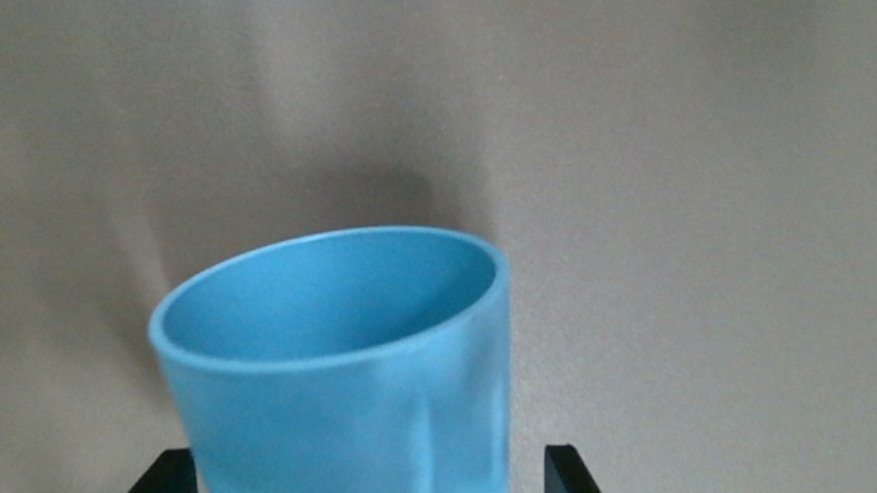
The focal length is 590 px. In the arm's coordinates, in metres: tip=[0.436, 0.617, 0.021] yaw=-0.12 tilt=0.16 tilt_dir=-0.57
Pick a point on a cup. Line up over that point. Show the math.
Cup: pixel (334, 362)
Spot straight below the gripper: (372, 457)
Error right in the picture ~ -0.011 m
Error up in the picture ~ 0.047 m
Picture right, in the arm's axes = (cos(yaw), sin(yaw)) = (cos(-0.12), sin(-0.12)) = (0.993, -0.120)
Picture up, in the arm's axes = (-sin(yaw), cos(yaw)) = (0.120, 0.993)
Move = error right * picture right + error up * picture up = -0.011 * (0.993, -0.120) + 0.047 * (0.120, 0.993) = (-0.005, 0.048) m
New position = tip + move = (0.436, 0.617) + (-0.005, 0.048) = (0.431, 0.665) m
Length of the move = sqrt((-0.005)**2 + 0.048**2) = 0.048 m
Lined up already (within 0.02 m)? 0.048 >= 0.02, so no
